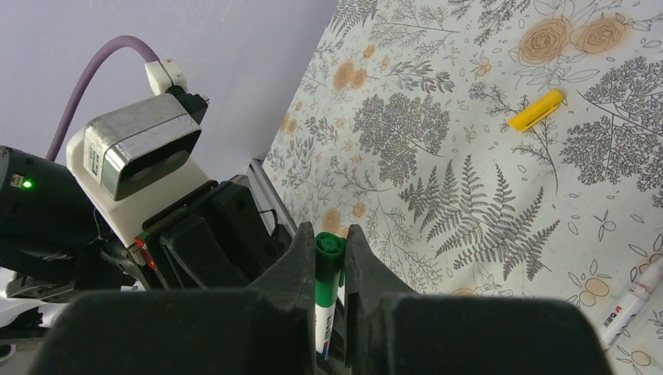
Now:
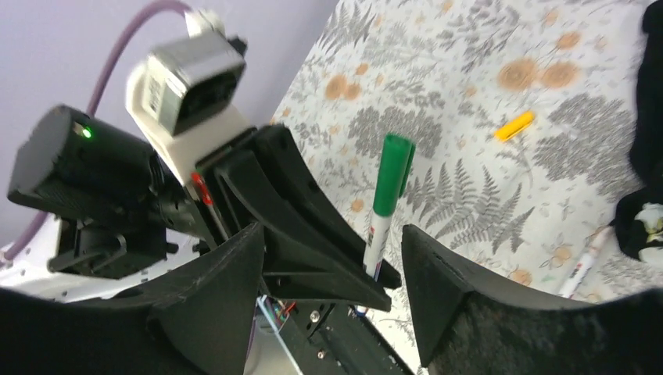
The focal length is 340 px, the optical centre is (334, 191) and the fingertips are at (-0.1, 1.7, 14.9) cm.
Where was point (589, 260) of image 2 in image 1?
[635, 303]
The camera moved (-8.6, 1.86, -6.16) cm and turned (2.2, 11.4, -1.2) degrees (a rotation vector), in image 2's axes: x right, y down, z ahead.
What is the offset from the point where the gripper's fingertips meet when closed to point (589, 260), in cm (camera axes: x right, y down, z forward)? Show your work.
Match in image 1: (635, 303)
Lens distortion: small
Without the rotation = (635, 303) rotated by (-2.2, -11.4, 1.2) degrees = (532, 306)
Disparity in x = 532 − 589 = -57 px
Pixels from centre = 532 − 334 = 198 px
Depth = (focal length × move right − pixels from centre × move ahead) ÷ disparity = (340 × (-8.6) − 198 × (-6.16)) ÷ (-57) = (-2924 − (-1219.68)) ÷ (-57) = -1704.32 ÷ (-57) = 29.9 cm
Right of the camera ≈ 22.8 cm
Down from the camera ≈ 6.1 cm
Offset = (right, down, depth) − fingertips = (22.8, 6.1, 29.9) − (-0.1, 1.7, 14.9) = (22.9, 4.4, 15.0) cm
Between the fingers? no
